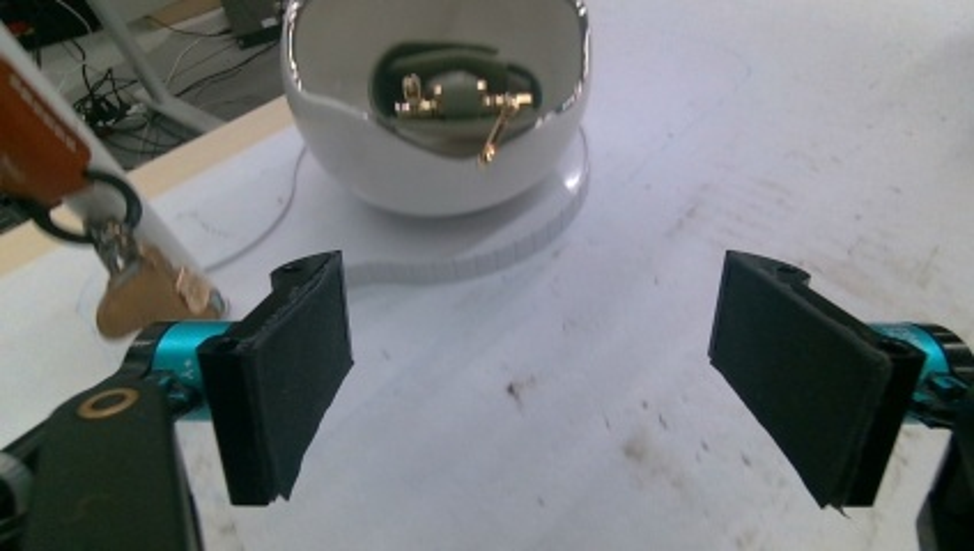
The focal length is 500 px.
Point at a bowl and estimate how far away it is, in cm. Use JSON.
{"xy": [437, 173], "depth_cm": 19.6}
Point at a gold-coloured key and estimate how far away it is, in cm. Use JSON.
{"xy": [143, 299], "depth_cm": 17.1}
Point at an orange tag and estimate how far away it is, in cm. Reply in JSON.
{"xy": [35, 132], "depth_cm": 13.2}
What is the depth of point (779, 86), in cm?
32.5
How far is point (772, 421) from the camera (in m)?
0.09
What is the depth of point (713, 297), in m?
0.22
